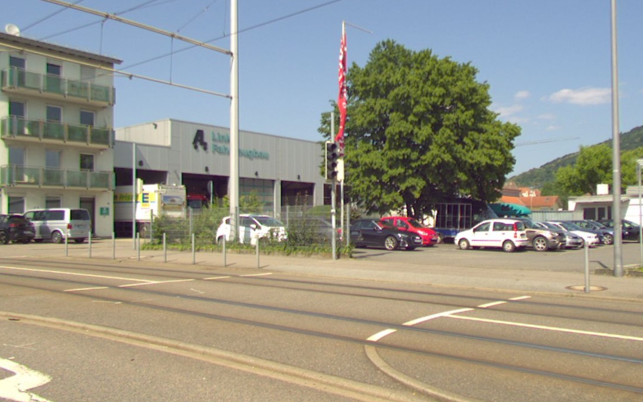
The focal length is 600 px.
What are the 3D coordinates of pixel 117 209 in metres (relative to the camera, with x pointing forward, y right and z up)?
(42.80, -14.46, -0.57)

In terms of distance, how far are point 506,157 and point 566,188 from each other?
126ft

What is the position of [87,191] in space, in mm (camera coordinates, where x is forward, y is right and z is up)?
(38144, -14795, 598)

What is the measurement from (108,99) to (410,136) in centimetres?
2000

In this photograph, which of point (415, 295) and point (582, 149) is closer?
point (415, 295)

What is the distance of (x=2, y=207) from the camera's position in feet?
116

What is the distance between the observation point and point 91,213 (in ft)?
130

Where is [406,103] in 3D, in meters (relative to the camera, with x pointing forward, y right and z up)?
(33.36, 4.79, 5.32)

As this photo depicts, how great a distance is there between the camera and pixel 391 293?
1104 centimetres

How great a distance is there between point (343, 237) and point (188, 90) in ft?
24.2

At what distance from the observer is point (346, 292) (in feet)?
37.1

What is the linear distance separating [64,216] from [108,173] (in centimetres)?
767

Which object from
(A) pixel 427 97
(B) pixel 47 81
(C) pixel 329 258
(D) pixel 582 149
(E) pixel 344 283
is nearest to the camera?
(E) pixel 344 283

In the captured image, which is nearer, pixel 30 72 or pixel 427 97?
pixel 427 97

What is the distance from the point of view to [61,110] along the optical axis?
38.3 metres

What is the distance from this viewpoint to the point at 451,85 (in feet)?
115

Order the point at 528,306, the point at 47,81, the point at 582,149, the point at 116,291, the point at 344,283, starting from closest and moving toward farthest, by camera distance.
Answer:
the point at 528,306 < the point at 116,291 < the point at 344,283 < the point at 47,81 < the point at 582,149

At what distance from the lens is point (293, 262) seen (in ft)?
59.5

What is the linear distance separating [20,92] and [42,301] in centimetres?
2943

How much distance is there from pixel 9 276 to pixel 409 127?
22.9 metres

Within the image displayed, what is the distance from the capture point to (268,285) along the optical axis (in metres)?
12.7

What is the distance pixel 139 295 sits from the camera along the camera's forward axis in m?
10.7
